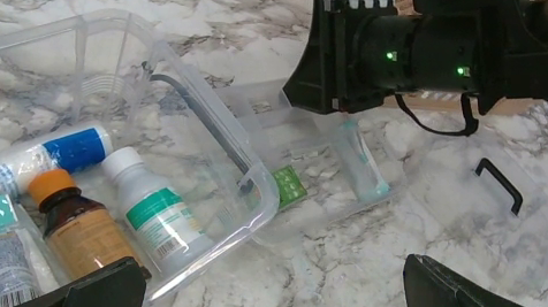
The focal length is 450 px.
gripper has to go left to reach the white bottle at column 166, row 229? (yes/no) yes
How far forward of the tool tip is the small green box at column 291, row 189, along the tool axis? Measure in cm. 19.7cm
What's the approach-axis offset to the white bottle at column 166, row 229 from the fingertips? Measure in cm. 11.2cm
